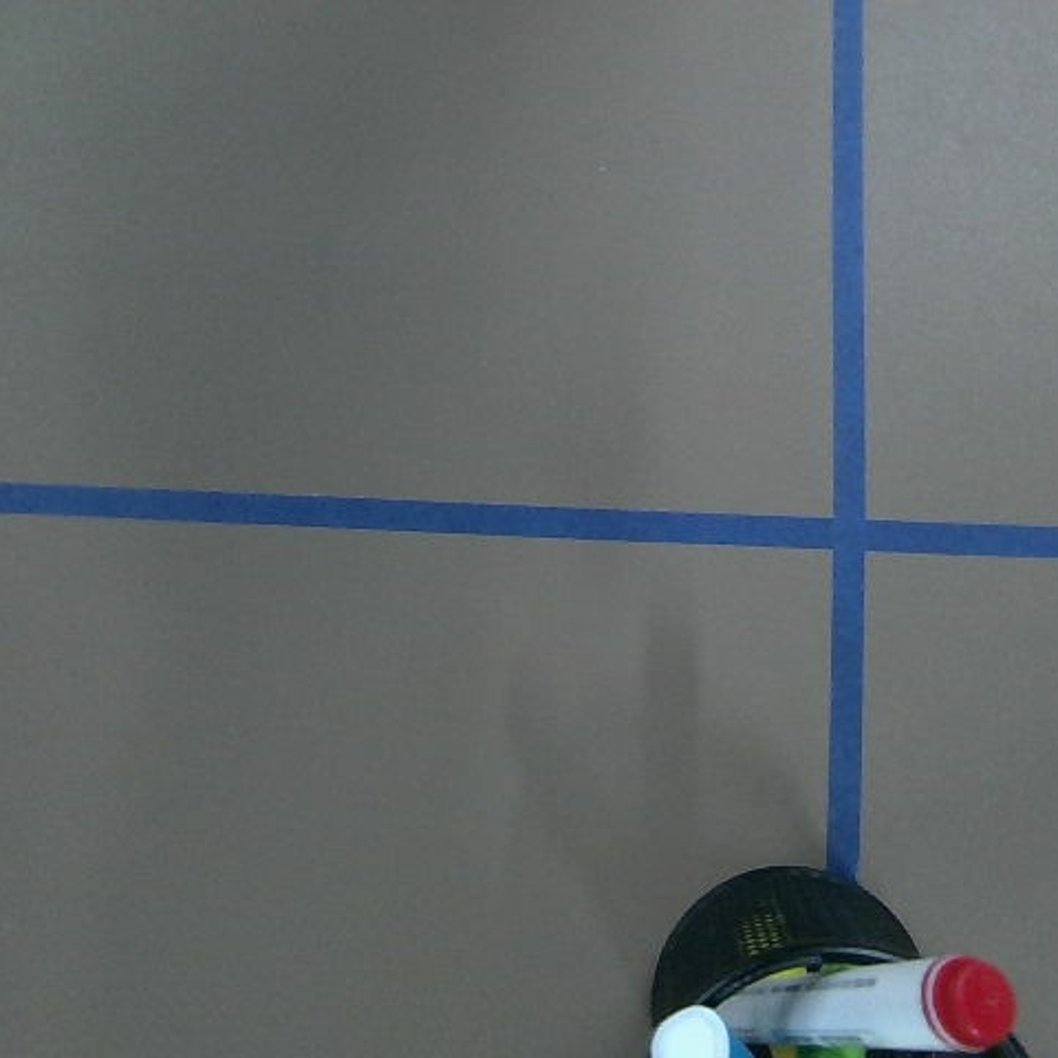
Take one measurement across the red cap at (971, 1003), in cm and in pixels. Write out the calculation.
Real span ≈ 1.5 cm
Endpoints: (926, 1003), (1015, 1003)
Apparent span = 1015 - 926 = 89 px
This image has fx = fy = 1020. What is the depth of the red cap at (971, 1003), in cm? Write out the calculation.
Distance = focal length · real span / apparent span = 1020 · 1.5 / 89 = 17.2 cm
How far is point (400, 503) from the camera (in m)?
0.328
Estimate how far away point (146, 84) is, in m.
0.351
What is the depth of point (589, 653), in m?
0.320
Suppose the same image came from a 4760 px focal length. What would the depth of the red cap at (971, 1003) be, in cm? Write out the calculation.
Distance = focal length · real span / apparent span = 4760 · 1.5 / 89 = 80.2 cm
